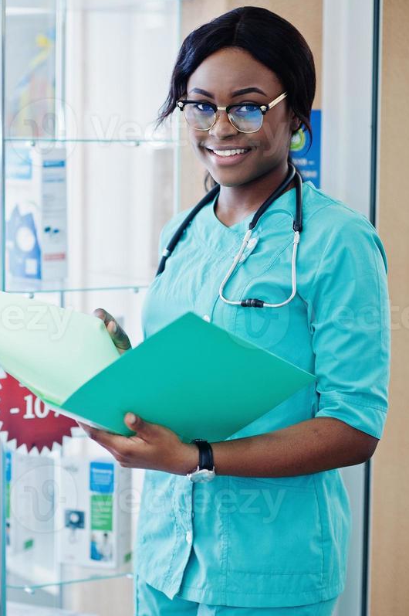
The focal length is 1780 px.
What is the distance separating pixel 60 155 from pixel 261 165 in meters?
1.36

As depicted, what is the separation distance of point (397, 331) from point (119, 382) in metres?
2.07

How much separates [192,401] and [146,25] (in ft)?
7.25

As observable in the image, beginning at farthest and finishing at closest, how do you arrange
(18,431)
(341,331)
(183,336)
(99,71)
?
(99,71)
(18,431)
(341,331)
(183,336)

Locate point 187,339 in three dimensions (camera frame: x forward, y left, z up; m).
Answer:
(2.24, 0.02, -0.04)

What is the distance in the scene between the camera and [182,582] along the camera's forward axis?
2.91 meters

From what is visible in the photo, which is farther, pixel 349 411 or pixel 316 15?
pixel 316 15

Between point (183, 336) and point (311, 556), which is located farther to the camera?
point (311, 556)

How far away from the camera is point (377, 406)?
273cm

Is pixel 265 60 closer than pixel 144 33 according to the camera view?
Yes

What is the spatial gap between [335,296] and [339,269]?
0.04 m

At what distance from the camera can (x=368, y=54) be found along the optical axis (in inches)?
161

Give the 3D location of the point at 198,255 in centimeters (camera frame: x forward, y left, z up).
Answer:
(314, 1, 9)

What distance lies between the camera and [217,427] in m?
2.64

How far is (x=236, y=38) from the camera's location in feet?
9.36

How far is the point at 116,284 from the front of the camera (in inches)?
183

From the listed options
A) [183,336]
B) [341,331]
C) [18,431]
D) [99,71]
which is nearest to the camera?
[183,336]

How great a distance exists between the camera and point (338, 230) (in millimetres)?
2738

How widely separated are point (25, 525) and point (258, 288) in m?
1.80

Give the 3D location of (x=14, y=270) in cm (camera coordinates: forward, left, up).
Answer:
(427, 46, 9)

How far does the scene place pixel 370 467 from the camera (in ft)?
14.0

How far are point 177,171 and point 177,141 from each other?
74 mm

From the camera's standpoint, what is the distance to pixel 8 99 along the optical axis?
425cm
